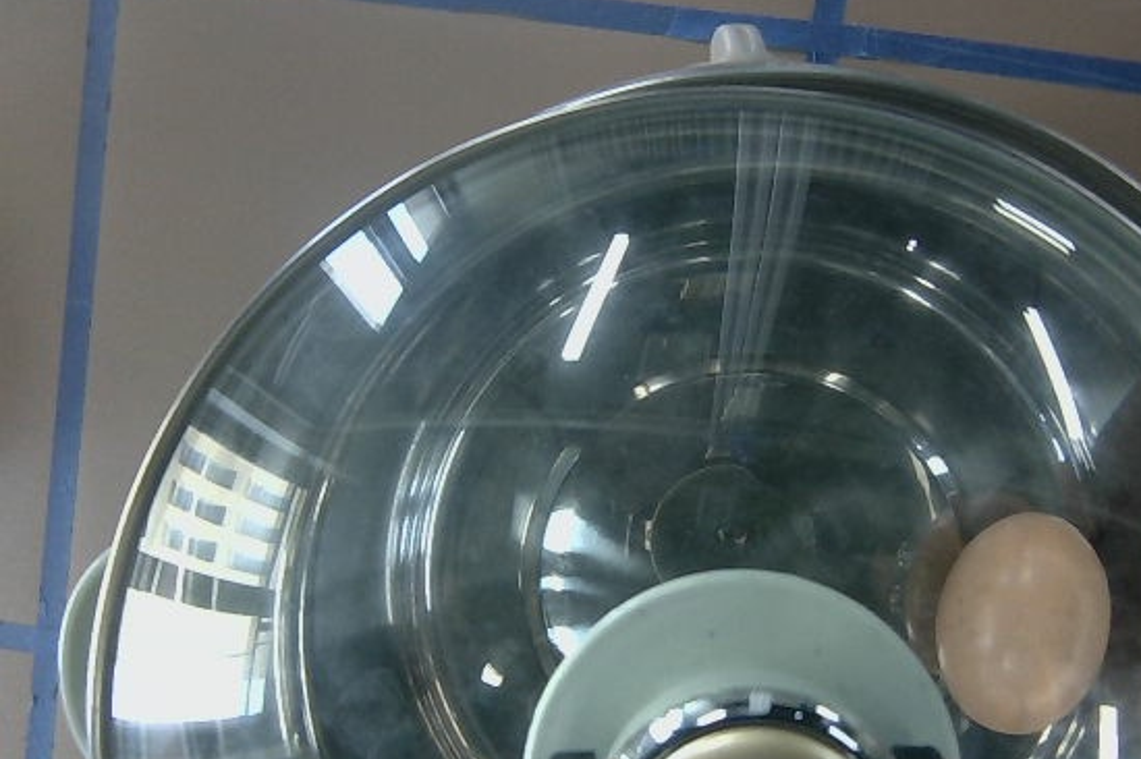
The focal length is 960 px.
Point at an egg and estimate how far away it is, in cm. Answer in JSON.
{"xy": [1025, 596], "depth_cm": 24.4}
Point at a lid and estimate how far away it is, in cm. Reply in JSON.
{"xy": [826, 326], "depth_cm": 25.6}
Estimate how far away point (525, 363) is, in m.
0.248
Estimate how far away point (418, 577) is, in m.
0.255
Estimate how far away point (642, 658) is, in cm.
14.8
